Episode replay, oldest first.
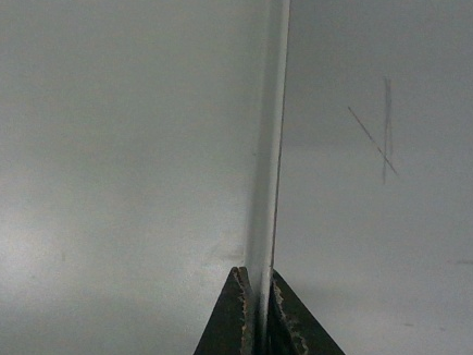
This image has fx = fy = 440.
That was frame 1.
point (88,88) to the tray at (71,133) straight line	17 mm
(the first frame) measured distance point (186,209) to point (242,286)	35 mm
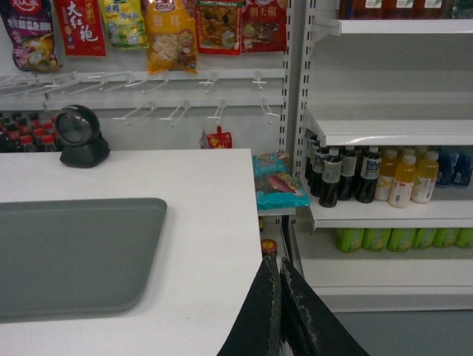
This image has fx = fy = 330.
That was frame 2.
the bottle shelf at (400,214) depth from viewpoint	1097 mm
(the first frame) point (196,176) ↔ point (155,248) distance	23 mm
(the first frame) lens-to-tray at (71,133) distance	138 mm
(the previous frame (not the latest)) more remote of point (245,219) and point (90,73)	point (90,73)
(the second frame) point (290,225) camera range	1464 mm
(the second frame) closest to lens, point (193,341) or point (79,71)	point (193,341)
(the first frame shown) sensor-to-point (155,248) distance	115 mm
